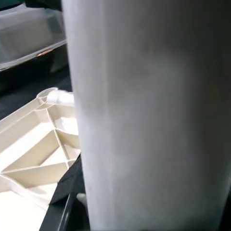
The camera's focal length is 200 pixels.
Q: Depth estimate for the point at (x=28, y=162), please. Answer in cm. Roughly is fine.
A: 29 cm.
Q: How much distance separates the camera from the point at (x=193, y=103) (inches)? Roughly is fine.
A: 2 in.
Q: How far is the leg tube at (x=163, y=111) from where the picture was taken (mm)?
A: 47 mm.
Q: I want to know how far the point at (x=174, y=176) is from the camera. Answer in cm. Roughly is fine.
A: 5 cm.
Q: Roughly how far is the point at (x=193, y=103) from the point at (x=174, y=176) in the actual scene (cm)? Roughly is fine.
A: 2 cm.
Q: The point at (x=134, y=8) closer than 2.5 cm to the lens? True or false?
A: False.
